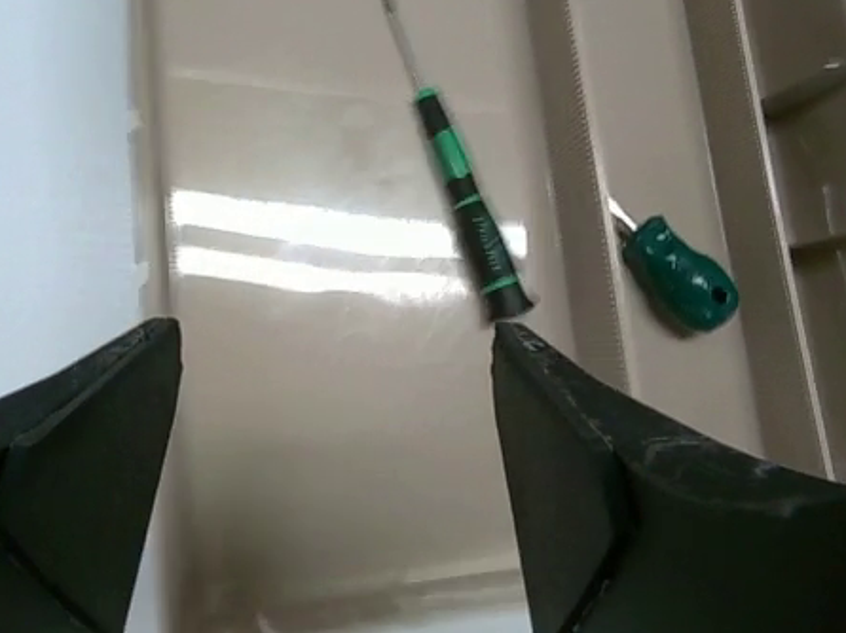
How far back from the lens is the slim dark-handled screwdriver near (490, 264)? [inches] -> 11.6 in
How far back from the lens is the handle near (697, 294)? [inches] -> 13.8 in
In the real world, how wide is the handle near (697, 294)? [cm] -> 3.2 cm
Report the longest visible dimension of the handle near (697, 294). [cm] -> 5.9 cm
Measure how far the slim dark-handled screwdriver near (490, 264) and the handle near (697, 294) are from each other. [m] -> 0.123 m
